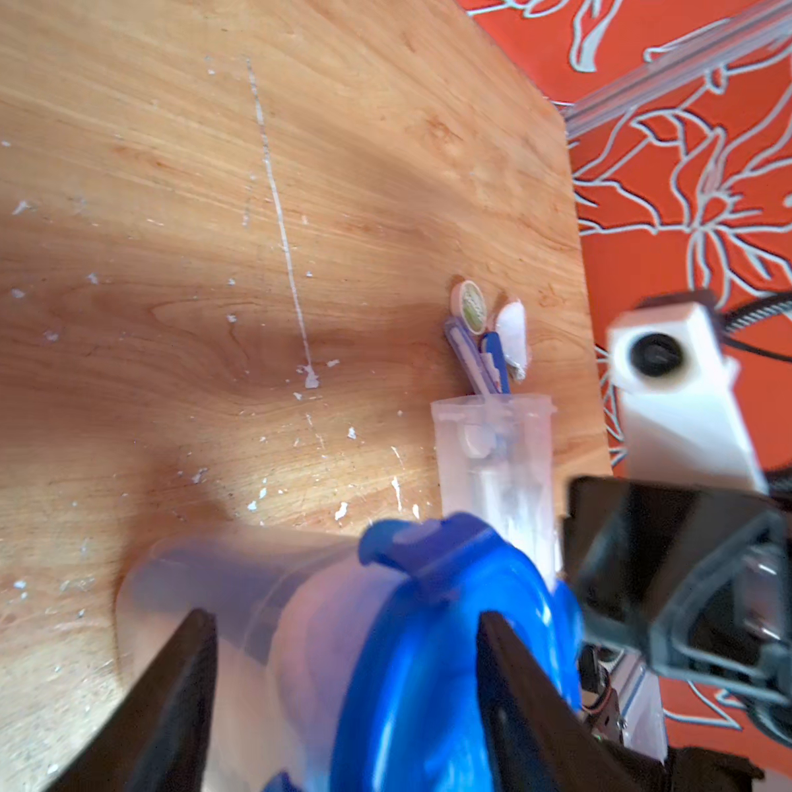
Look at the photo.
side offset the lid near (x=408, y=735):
1.0 centimetres right
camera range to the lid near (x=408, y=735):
8.2 centimetres
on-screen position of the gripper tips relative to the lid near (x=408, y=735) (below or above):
above
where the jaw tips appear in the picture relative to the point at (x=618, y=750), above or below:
above
